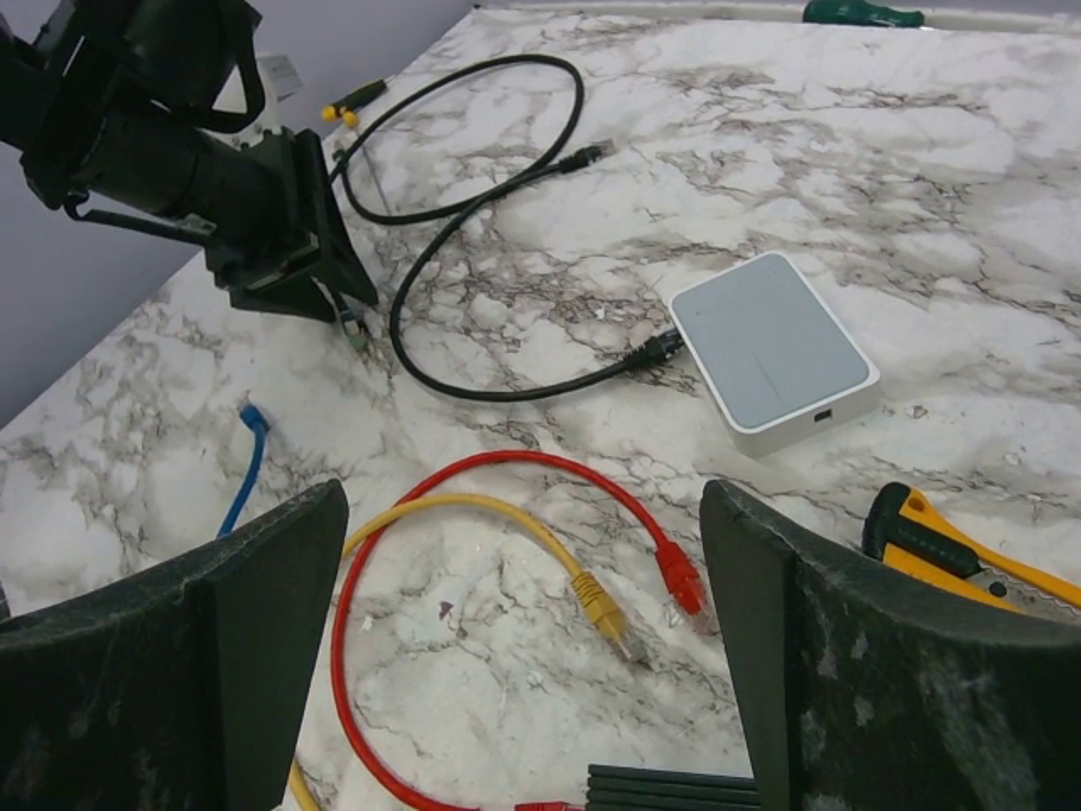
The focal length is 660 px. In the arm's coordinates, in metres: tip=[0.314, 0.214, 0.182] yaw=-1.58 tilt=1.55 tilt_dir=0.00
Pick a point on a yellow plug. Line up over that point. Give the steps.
Yellow plug: pixel (605, 615)
Where the gripper would land: (672, 697)
Gap right in the picture ~ -0.021 m
Gap up in the picture ~ 0.032 m
Picture right, in the arm's axes = (cos(yaw), sin(yaw)) = (cos(-1.58), sin(-1.58)) = (-0.009, -1.000)
Picture up, in the arm's axes = (-sin(yaw), cos(yaw)) = (1.000, -0.009)
Move = gap right * picture right + gap up * picture up = -0.021 * (-0.009, -1.000) + 0.032 * (1.000, -0.009) = (0.032, 0.021) m
Goal = tip + move = (0.314, 0.214) + (0.032, 0.021) = (0.346, 0.235) m
Distance to move = sqrt(0.032**2 + 0.021**2) = 0.038 m
Lined up before moving (within 0.02 m)? 0.038 >= 0.02, so no
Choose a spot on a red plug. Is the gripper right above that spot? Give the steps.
Red plug: pixel (684, 583)
Where the gripper would land: (672, 697)
Gap right in the picture ~ 0.014 m
Gap up in the picture ~ 0.041 m
Picture right, in the arm's axes = (cos(yaw), sin(yaw)) = (cos(-1.58), sin(-1.58)) = (-0.009, -1.000)
Picture up, in the arm's axes = (-sin(yaw), cos(yaw)) = (1.000, -0.009)
Move = gap right * picture right + gap up * picture up = 0.014 * (-0.009, -1.000) + 0.041 * (1.000, -0.009) = (0.041, -0.014) m
Goal = tip + move = (0.314, 0.214) + (0.041, -0.014) = (0.355, 0.200) m
Distance to move = sqrt(0.041**2 + (-0.014)**2) = 0.043 m
Lined up (within 0.02 m)? 0.043 >= 0.02, so no
